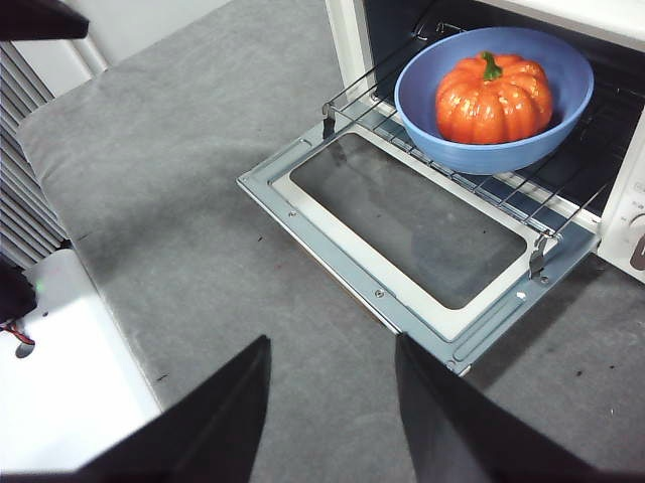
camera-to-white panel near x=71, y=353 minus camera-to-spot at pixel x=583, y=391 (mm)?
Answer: roughly 107 mm
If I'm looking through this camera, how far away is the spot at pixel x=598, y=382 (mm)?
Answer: roughly 317 mm
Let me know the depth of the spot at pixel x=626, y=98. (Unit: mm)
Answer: roughly 299 mm
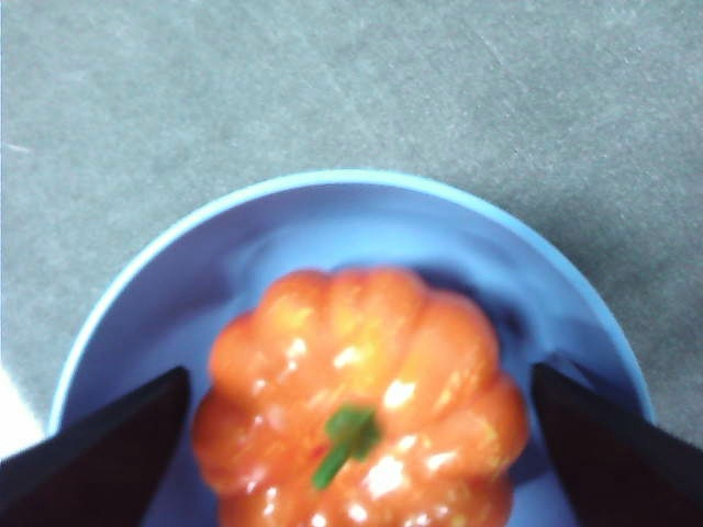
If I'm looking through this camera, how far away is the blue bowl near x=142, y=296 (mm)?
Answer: roughly 118 mm
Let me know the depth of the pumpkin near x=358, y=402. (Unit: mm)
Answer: roughly 107 mm
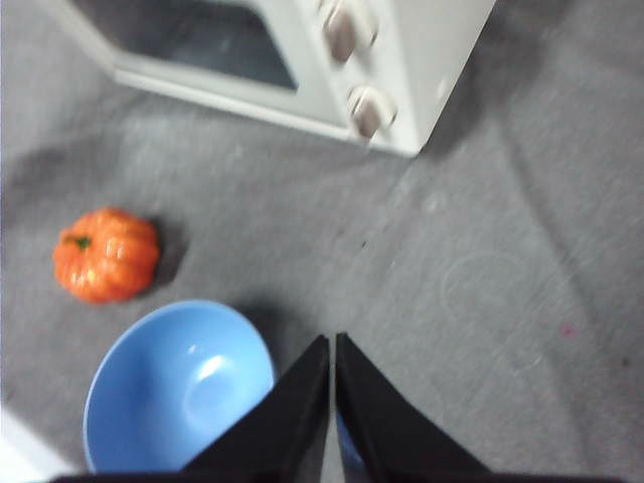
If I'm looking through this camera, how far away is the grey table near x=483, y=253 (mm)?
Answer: roughly 338 mm
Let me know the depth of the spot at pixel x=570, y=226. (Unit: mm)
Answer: roughly 330 mm
